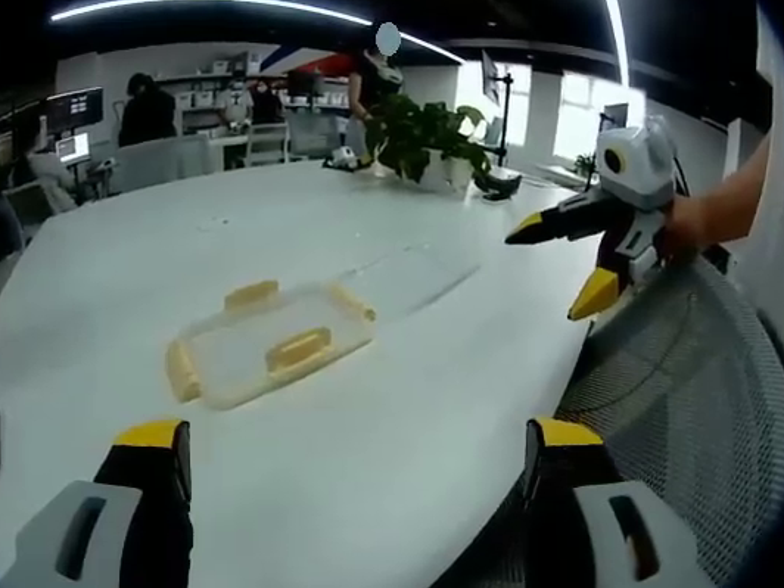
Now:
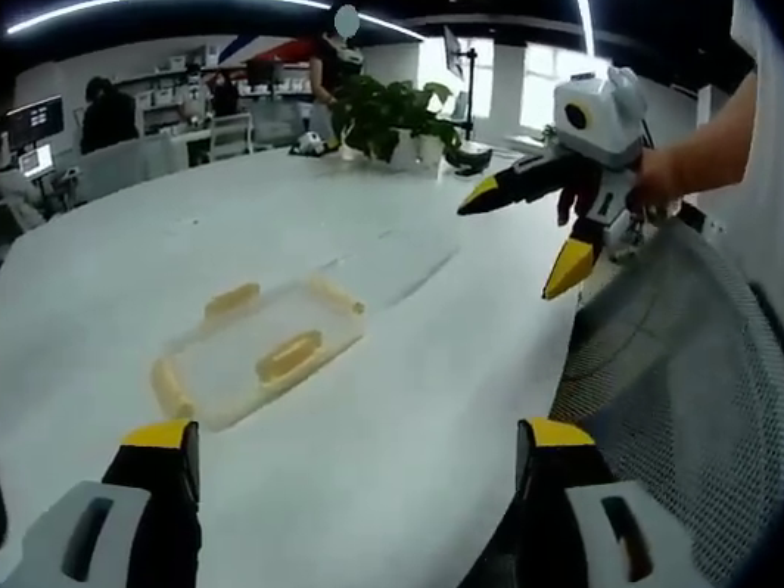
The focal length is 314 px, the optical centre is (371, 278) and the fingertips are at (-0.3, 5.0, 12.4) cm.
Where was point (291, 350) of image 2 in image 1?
[299, 343]
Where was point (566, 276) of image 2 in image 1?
[590, 300]
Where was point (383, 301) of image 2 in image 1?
[397, 310]
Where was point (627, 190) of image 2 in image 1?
[655, 229]
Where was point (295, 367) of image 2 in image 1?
[302, 360]
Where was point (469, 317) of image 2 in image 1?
[482, 331]
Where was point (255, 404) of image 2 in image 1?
[262, 390]
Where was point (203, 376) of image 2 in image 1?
[214, 360]
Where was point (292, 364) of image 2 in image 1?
[300, 357]
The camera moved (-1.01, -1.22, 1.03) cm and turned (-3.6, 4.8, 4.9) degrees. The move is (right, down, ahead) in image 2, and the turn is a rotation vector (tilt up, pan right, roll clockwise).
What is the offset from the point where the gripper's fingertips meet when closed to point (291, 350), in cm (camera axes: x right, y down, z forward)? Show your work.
Match in image 1: (299, 343)
Lens distortion: small
Corrected for the turn = (299, 343) rotated by (3.6, -4.8, -4.9) degrees = (277, 331)
Parallax in y = 331 - 350 = -19 px
Pixels from centre = 331 - 278 = 53 px
Depth = (focal length * move down - pixels from centre * move ahead) / parallax = (314 * (-1.22) - 53 * 1.03) / (-19) = (-383.08 - 54.59) / (-19) = -437.67 / (-19) = 23.0 cm
Right of the camera: about -6.2 cm
Down from the camera: about 5.5 cm
From the fingertips = (right, down, depth) - fingertips = (-6.2, 5.5, 23.0) - (-0.3, 5.0, 12.4) = (-5.9, 0.5, 10.6) cm
Would the fingertips close on that exact spot? no
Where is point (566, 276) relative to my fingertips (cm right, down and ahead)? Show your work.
Match in image 1: (590, 300)
Lens distortion: too large to triangulate
Depth by eye: about 18.6 cm
Right of the camera: about 13.5 cm
Down from the camera: about -0.2 cm
From the fingertips = (right, down, depth) - fingertips = (13.5, -0.2, 18.6) - (-0.3, 5.0, 12.4) = (13.8, -5.2, 6.2) cm
Would the fingertips close on that exact spot? no
